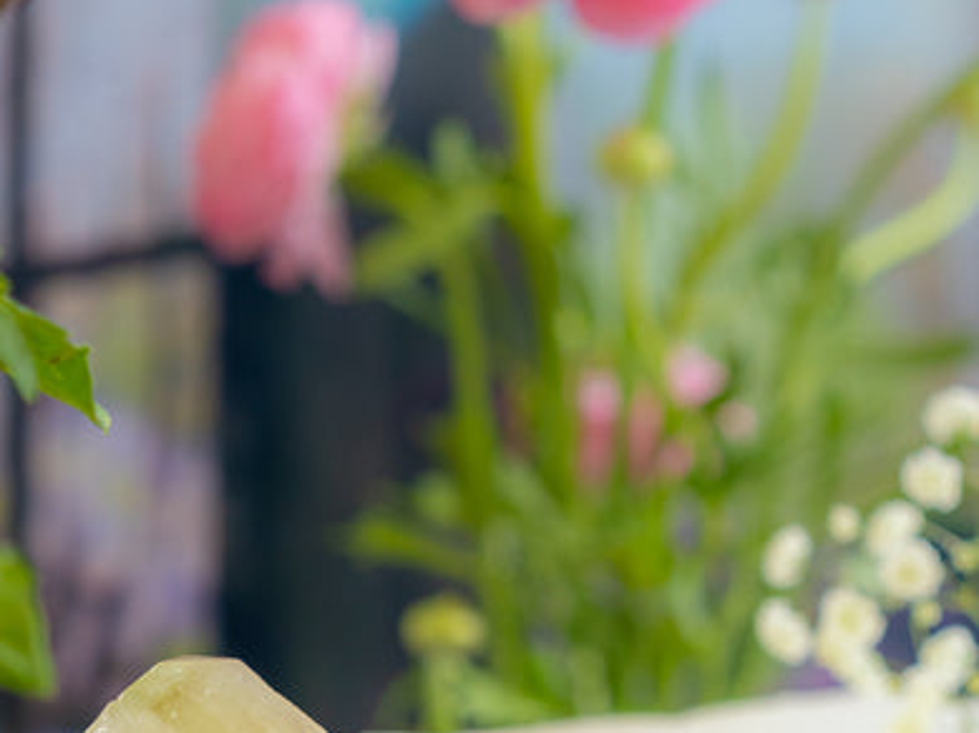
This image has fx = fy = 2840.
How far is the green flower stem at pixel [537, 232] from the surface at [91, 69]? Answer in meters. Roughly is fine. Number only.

0.17

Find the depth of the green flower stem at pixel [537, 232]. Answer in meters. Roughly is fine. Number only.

0.62

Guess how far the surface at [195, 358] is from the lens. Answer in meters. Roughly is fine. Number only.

0.75

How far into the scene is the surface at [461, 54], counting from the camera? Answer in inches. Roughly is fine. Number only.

31

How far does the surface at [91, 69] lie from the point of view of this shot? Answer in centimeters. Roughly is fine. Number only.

74

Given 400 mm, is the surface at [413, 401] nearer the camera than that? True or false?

false

